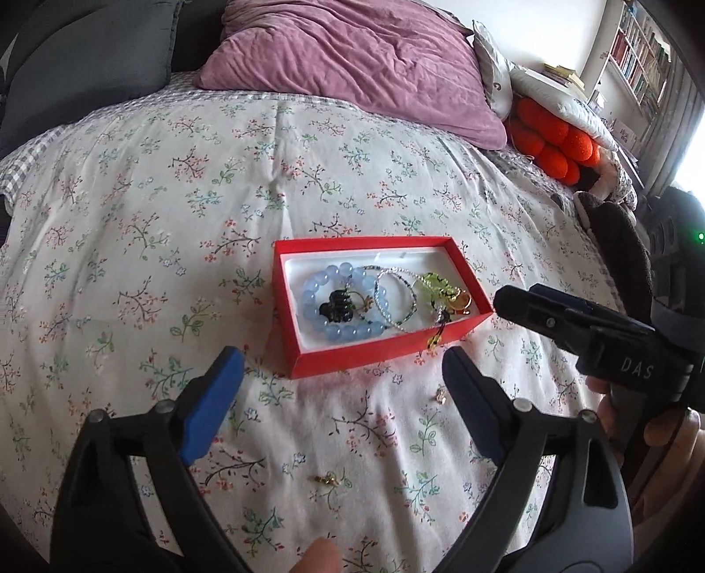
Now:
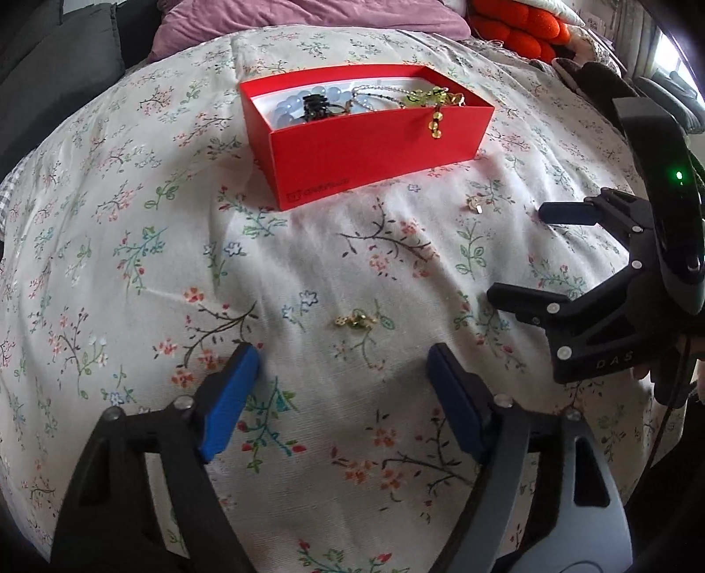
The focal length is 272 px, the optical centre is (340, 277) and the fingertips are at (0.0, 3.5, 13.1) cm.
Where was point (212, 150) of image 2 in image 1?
[236, 288]
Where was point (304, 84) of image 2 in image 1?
[334, 252]
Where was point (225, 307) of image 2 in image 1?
[239, 452]
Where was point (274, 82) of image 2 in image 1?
[307, 244]
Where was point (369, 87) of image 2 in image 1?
[392, 260]
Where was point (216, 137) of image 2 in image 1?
[242, 268]
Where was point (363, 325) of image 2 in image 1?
[331, 483]
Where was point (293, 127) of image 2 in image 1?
[316, 350]
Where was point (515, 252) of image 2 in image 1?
[459, 437]
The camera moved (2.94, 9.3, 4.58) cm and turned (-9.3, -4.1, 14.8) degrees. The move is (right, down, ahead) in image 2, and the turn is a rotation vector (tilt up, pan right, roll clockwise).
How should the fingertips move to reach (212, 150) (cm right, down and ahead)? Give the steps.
In image 1: (236, 288)
Lens distortion: too large to triangulate
Depth ~ 18.1 cm
Right of the camera ~ -10.2 cm
Down from the camera ~ -10.0 cm
Offset = (right, down, depth) - fingertips = (-10.2, -10.0, 18.1) - (0.0, 3.5, 13.1) = (-10.2, -13.5, 5.0) cm
Between the fingers? no
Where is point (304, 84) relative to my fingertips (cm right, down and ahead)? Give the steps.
In image 1: (334, 252)
Lens distortion: too large to triangulate
Depth ~ 17.3 cm
Right of the camera ~ -2.8 cm
Down from the camera ~ -15.2 cm
Offset = (right, down, depth) - fingertips = (-2.8, -15.2, 17.3) - (0.0, 3.5, 13.1) = (-2.8, -18.7, 4.2) cm
Between the fingers? no
